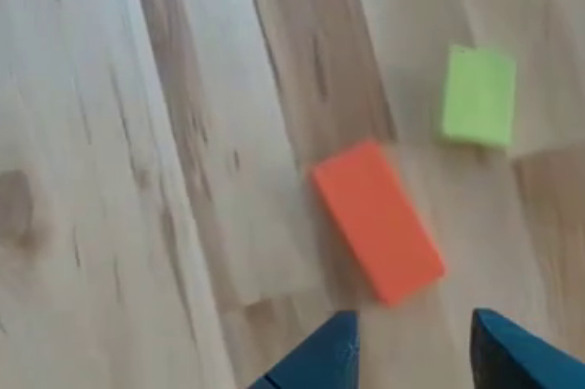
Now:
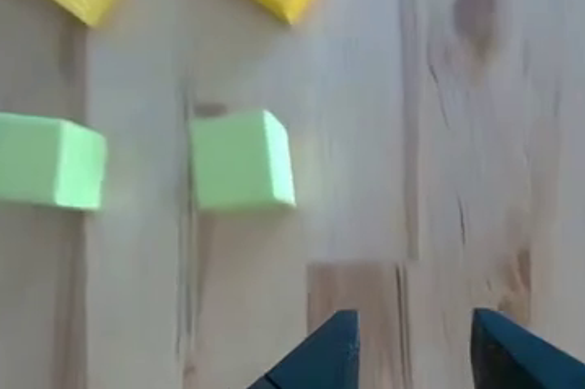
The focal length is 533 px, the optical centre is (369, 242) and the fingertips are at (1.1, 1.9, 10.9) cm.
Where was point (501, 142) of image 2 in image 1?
[69, 337]
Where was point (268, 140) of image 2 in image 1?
out of view
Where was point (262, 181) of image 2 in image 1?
out of view
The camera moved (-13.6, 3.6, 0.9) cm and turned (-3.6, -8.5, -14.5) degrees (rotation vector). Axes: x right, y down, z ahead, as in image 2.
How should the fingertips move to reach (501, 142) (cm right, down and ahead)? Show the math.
Match in image 1: (69, 337)
Lens distortion: small
Without the rotation = (69, 337) rotated by (3.6, 8.5, 14.5) degrees = (157, 235)
Disparity in x = 157 - 501 = -344 px
Pixels from centre = 157 - 369 = -212 px
Depth = (focal length * move right - pixels from centre * move ahead) / disparity = (533 * (-13.6) - (-212) * 0.9) / (-344) = (-7248.8 - (-190.8)) / (-344) = -7058 / (-344) = 20.5 cm
Right of the camera = (x - centre x) * depth / focal length = (501 - 369) * 20.5 / 533 = 5.1 cm
Down from the camera = (y - centre y) * depth / focal length = (142 - 242) * 20.5 / 533 = -3.8 cm
From the fingertips = (right, down, depth) - fingertips = (5.1, -3.8, 20.5) - (1.1, 1.9, 10.9) = (4.0, -5.7, 9.6) cm
Between the fingers? no
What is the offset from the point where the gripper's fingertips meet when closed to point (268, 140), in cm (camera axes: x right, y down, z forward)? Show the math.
Match in image 1: out of view, so can't triangulate
Depth by eye: about 17.8 cm
Right of the camera = (x - centre x) * depth / focal length = (268 - 369) * 17.8 / 533 = -3.4 cm
Down from the camera = (y - centre y) * depth / focal length = (140 - 242) * 17.8 / 533 = -3.4 cm
From the fingertips = (right, down, depth) - fingertips = (-3.4, -3.4, 17.8) - (1.1, 1.9, 10.9) = (-4.5, -5.3, 6.9) cm
Between the fingers? no
